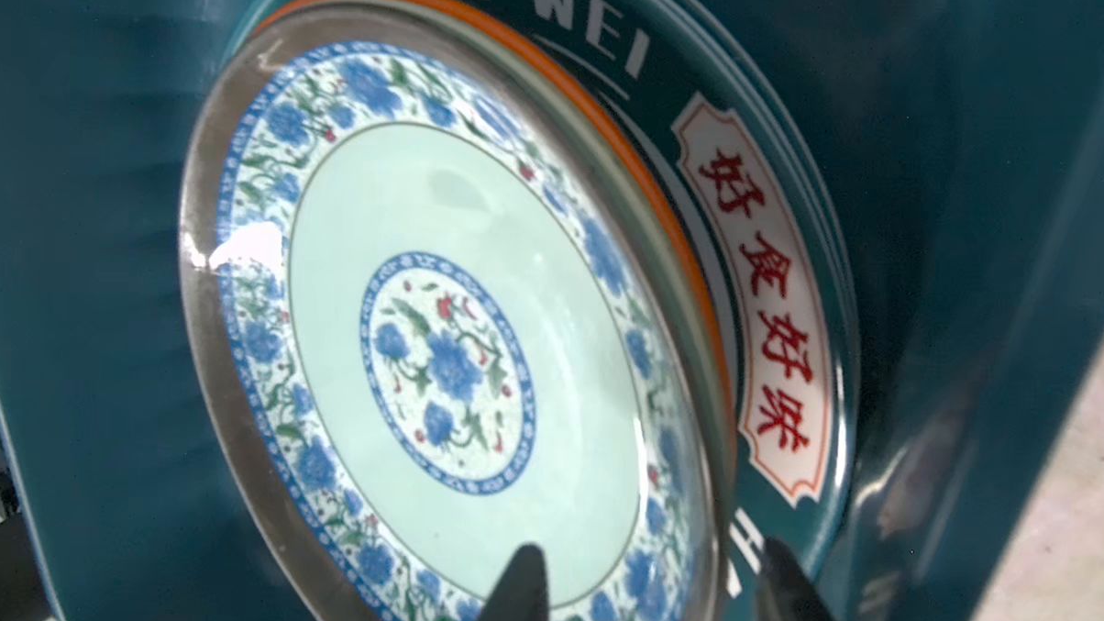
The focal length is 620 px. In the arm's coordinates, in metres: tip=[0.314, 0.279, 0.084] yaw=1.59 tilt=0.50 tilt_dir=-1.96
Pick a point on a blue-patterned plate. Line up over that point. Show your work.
Blue-patterned plate: pixel (450, 340)
Going straight down, the gripper lands at: (671, 518)
Offset right in the picture ≈ -0.056 m
Offset up in the picture ≈ 0.015 m
Picture right, in the arm's axes = (cos(yaw), sin(yaw)) = (cos(1.59), sin(1.59)) = (-0.019, 1.000)
Picture up, in the arm's axes = (-sin(yaw), cos(yaw)) = (-1.000, -0.019)
Move = offset right * picture right + offset up * picture up = -0.056 * (-0.019, 1.000) + 0.015 * (-1.000, -0.019) = (-0.014, -0.056) m
Goal = tip + move = (0.314, 0.279) + (-0.014, -0.056) = (0.300, 0.223) m
Distance to move = sqrt((-0.014)^2 + (-0.056)^2) = 0.058 m
Lined up before the move (within 0.02 m)? 0.058 >= 0.02, so no
